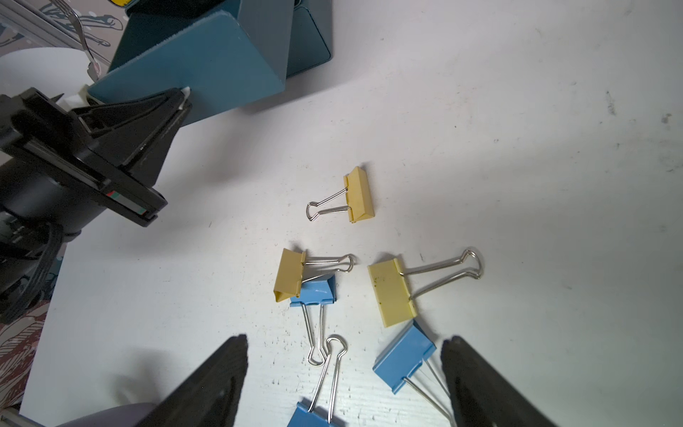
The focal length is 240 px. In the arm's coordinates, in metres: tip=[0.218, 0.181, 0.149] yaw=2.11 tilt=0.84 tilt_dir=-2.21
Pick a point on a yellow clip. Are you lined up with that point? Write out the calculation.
Yellow clip: at (356, 187)
Going straight down, the gripper lands at: (401, 317)
Error right in the picture ≈ -0.040 m
Error up in the picture ≈ 0.118 m
Picture right, in the arm's axes = (cos(yaw), sin(yaw)) = (cos(2.11), sin(2.11)) = (-0.513, 0.858)
Picture up, in the arm's axes = (-sin(yaw), cos(yaw)) = (-0.858, -0.513)
Move = error right × picture right + error up × picture up = -0.040 × (-0.513, 0.858) + 0.118 × (-0.858, -0.513) = (-0.081, -0.095) m
Goal = tip + move = (0.218, 0.181) + (-0.081, -0.095) = (0.137, 0.086) m
Distance to move = √((-0.081)² + (-0.095)²) = 0.125 m
Lined up (within 0.02 m)? 0.125 ≥ 0.02, so no
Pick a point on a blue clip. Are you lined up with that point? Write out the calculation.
Blue clip: at (411, 349)
Going straight down, the gripper lands at: (401, 317)
Error right in the picture ≈ 0.006 m
Error up in the picture ≈ -0.022 m
Picture right, in the arm's axes = (cos(yaw), sin(yaw)) = (cos(2.11), sin(2.11)) = (-0.513, 0.858)
Picture up, in the arm's axes = (-sin(yaw), cos(yaw)) = (-0.858, -0.513)
Move = error right × picture right + error up × picture up = 0.006 × (-0.513, 0.858) + (-0.022) × (-0.858, -0.513) = (0.016, 0.016) m
Goal = tip + move = (0.218, 0.181) + (0.016, 0.016) = (0.234, 0.197) m
Distance to move = √(0.016² + 0.016²) = 0.023 m
Lined up (within 0.02 m)? 0.023 ≥ 0.02, so no
